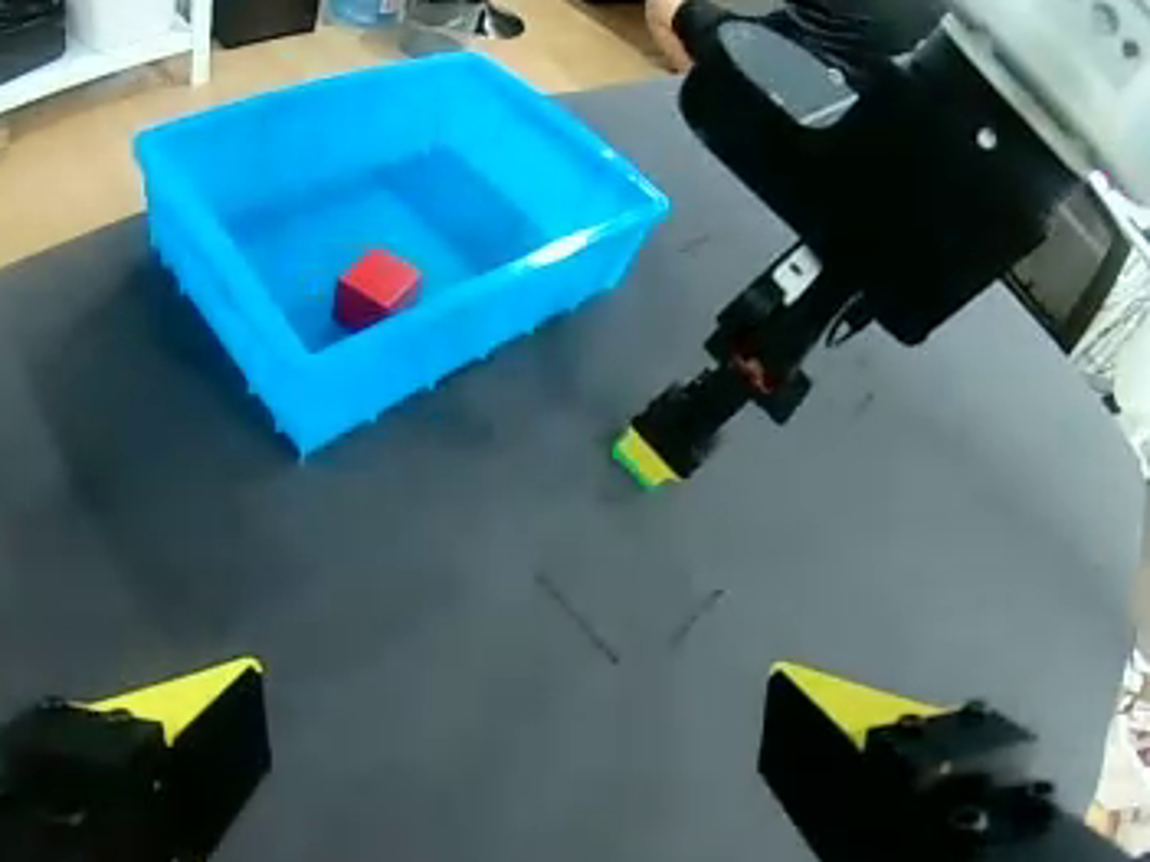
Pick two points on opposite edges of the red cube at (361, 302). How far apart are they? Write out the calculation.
Real size ≈ 4.1 cm
Endpoints: (340, 324), (400, 264)
Size in the image = √((400 − 340)² + (324 − 264)²) = 85 px
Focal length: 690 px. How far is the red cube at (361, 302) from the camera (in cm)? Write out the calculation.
Distance = focal length × real size ÷ size in the image = 690 × 4.1 ÷ 85 = 33.3 cm
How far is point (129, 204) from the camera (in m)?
1.271
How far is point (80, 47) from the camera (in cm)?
129.2
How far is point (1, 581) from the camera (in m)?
0.213
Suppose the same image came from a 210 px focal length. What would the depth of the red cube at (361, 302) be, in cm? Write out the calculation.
Distance = focal length × real size ÷ size in the image = 210 × 4.1 ÷ 85 = 10.1 cm
